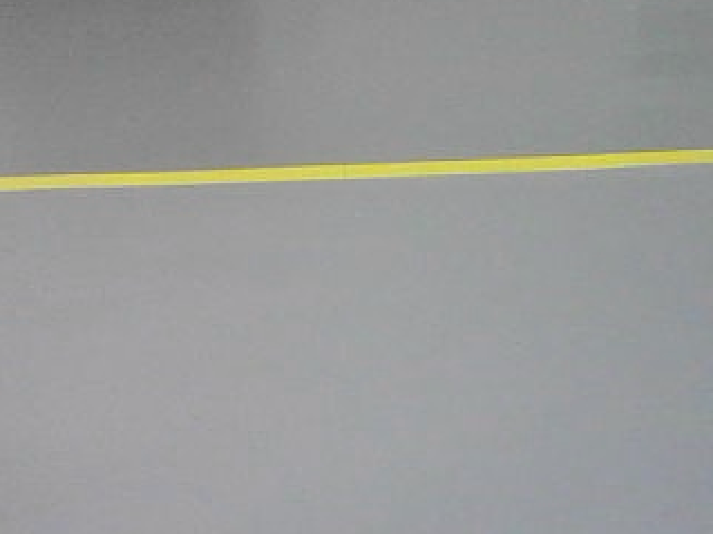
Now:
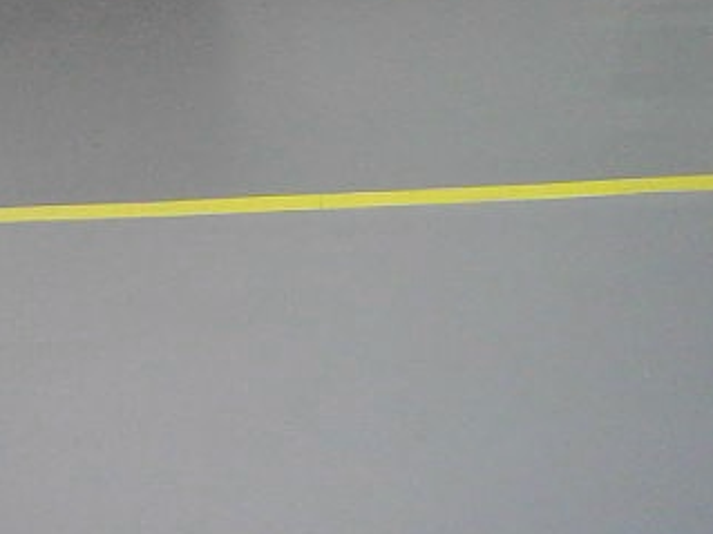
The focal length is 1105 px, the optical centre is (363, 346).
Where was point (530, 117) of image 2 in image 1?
[549, 94]
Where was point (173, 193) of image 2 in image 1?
[204, 162]
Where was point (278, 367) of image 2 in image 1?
[304, 321]
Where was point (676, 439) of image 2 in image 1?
[679, 388]
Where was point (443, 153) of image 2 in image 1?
[464, 127]
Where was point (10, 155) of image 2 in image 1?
[49, 126]
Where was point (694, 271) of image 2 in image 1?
[702, 237]
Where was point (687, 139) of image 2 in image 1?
[700, 115]
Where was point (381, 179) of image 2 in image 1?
[403, 151]
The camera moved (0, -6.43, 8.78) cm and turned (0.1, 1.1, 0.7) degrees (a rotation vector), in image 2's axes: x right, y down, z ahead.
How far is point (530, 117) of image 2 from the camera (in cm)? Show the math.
Same point in image 1: (549, 94)
Lens distortion: small
With the camera's turn undone = (549, 94) rotated by (-0.1, -1.1, -0.7) degrees = (524, 95)
Disparity in y = 95 - 117 = -22 px
Pixels from centre = 95 - 346 = -251 px
Depth = (focal length × move down - pixels from centre × move ahead) / disparity = (1105 × (-6.43) - (-251) × 8.78) / (-22) = (-7105.15 - (-2203.78)) / (-22) = -4901.37 / (-22) = 222.8 cm
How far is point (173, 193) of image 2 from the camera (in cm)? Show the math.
Same point in image 1: (204, 162)
Lens distortion: small
With the camera's turn undone = (204, 162) rotated by (-0.1, -1.1, -0.7) degrees = (180, 166)
Disparity in y = 166 - 193 = -27 px
Pixels from centre = 166 - 346 = -180 px
Depth = (focal length × move down - pixels from centre × move ahead) / disparity = (1105 × (-6.43) - (-180) × 8.78) / (-27) = (-7105.15 - (-1580.4)) / (-27) = -5524.75 / (-27) = 204.6 cm
